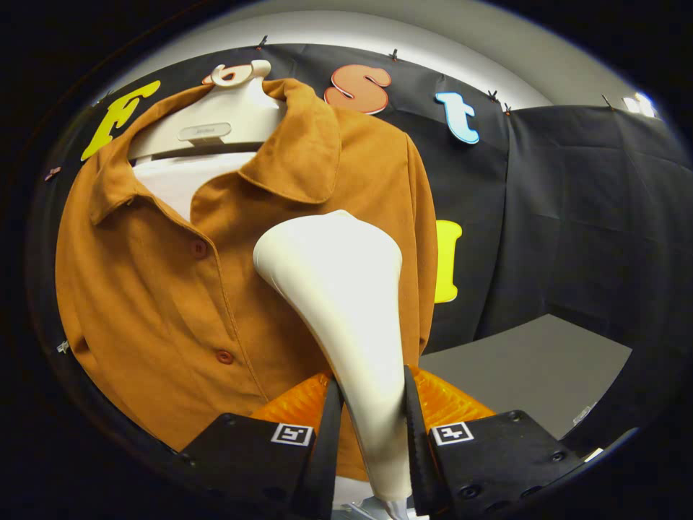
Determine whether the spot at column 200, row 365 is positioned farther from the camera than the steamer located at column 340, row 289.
Yep.
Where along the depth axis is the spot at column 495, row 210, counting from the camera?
Looking through the camera, the spot at column 495, row 210 is about 81.7 cm away.
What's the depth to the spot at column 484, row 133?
The distance from the camera to the spot at column 484, row 133 comes out to 72.4 cm.
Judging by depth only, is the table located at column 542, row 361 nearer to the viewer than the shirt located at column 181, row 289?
Nope.
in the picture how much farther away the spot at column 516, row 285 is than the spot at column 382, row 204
The camera's distance to the spot at column 516, row 285 is greater than its distance to the spot at column 382, row 204 by 61.3 cm.
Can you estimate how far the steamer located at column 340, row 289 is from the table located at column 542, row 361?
The distance from the table located at column 542, row 361 to the steamer located at column 340, row 289 is 44.3 cm.
